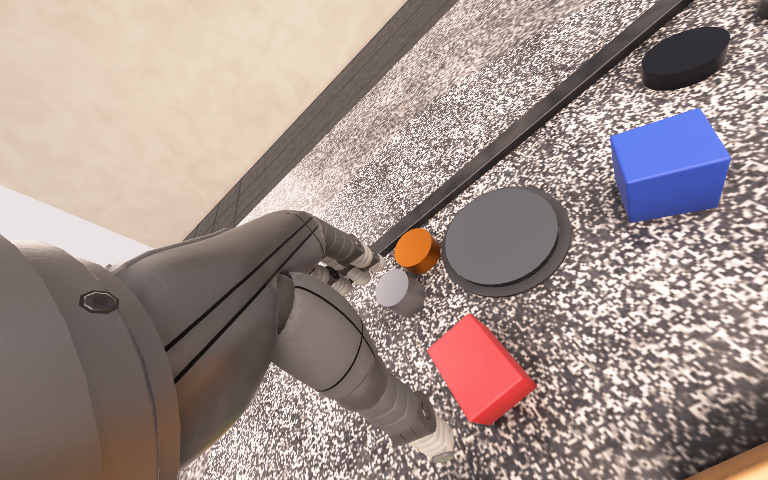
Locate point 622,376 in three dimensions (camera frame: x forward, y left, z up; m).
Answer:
(0.194, -0.162, -0.093)

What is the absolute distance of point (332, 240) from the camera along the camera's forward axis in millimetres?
130

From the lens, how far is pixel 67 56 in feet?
11.004

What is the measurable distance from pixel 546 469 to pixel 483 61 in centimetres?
54.4

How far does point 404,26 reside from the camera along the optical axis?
3542 millimetres

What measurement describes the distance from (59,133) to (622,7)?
19.036ft

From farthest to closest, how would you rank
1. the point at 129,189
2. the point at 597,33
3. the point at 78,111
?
the point at 129,189
the point at 78,111
the point at 597,33

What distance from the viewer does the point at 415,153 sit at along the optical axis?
1.549 ft

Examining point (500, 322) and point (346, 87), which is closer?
point (500, 322)

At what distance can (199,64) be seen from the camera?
147.78 inches

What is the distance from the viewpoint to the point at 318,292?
0.078 metres

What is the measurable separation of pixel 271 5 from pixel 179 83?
158.6 centimetres

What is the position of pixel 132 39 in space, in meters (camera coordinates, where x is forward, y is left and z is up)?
(3.428, 3.020, 2.407)

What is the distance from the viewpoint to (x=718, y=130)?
0.230 metres

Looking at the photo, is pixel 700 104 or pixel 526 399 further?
pixel 700 104

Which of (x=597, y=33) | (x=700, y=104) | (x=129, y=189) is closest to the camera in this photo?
(x=700, y=104)

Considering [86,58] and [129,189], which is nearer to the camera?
[86,58]

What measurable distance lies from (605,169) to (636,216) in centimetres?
6.5

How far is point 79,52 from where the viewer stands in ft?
11.035

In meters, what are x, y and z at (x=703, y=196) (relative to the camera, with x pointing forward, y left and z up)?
(0.199, -0.223, 0.030)

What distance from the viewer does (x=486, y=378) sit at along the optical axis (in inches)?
8.16

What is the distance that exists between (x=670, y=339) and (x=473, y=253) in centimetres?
15.4

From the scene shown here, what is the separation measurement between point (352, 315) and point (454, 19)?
77.0cm
